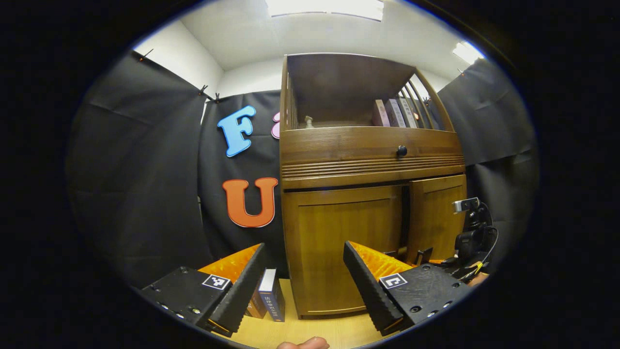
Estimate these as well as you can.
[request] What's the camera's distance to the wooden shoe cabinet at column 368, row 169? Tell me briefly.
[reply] The camera is separated from the wooden shoe cabinet at column 368, row 169 by 0.319 m.
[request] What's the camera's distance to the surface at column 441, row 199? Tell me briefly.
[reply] The camera is separated from the surface at column 441, row 199 by 0.298 m.
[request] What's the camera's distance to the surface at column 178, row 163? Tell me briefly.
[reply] The camera is separated from the surface at column 178, row 163 by 0.564 m.
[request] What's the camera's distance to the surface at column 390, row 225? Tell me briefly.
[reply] The camera is separated from the surface at column 390, row 225 by 0.319 m.
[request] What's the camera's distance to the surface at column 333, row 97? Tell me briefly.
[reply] The camera is separated from the surface at column 333, row 97 by 0.711 m.
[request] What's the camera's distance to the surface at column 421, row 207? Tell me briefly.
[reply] The camera is separated from the surface at column 421, row 207 by 0.297 m.
